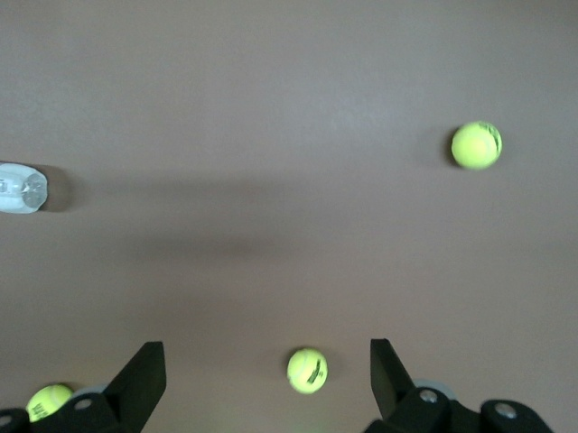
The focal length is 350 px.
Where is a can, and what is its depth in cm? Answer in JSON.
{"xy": [20, 188], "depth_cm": 50.5}
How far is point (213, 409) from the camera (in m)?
0.658
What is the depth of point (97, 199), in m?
0.571
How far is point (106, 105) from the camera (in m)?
0.538
